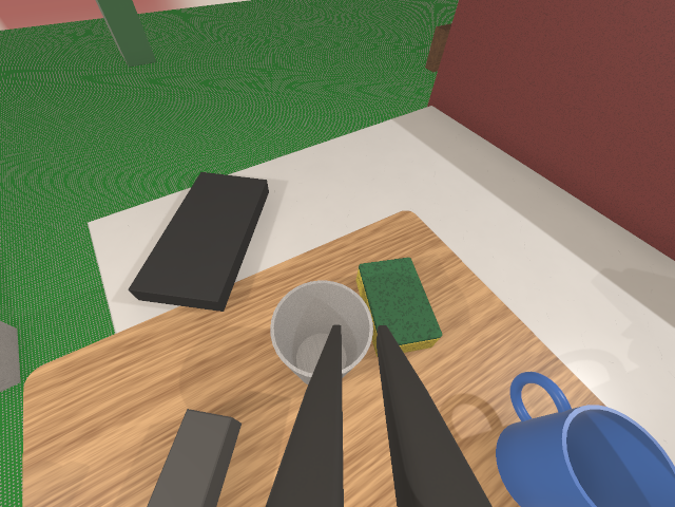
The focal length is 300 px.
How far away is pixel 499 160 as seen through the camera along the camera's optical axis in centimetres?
58.0

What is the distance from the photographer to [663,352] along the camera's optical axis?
14.24 inches

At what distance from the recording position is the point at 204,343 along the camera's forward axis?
338 mm

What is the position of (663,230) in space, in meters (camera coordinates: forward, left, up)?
(0.445, -0.490, 0.034)

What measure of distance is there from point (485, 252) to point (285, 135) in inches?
74.43

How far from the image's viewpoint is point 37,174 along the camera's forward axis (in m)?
1.692

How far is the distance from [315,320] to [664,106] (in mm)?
533

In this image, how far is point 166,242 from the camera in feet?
1.266

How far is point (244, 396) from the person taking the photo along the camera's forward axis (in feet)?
1.010

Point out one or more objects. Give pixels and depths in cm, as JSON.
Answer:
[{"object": "box", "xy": [204, 244], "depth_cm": 38.7}, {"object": "block", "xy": [196, 462], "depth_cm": 23.8}, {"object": "cup", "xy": [313, 323], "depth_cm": 33.0}, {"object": "sponge", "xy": [398, 303], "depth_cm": 33.9}, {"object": "mug", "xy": [594, 451], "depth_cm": 26.2}]

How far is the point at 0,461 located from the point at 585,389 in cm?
154.1

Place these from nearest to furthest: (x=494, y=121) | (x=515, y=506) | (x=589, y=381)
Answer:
(x=515, y=506), (x=589, y=381), (x=494, y=121)

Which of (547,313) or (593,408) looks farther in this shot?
(547,313)

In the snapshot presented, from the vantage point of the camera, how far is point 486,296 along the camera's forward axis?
0.394 metres

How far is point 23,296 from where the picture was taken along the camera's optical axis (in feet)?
4.112

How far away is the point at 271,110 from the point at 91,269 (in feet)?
5.185

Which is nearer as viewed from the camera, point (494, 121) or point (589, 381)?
point (589, 381)

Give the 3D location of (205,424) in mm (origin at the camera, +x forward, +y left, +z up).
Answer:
(254, 114, -146)
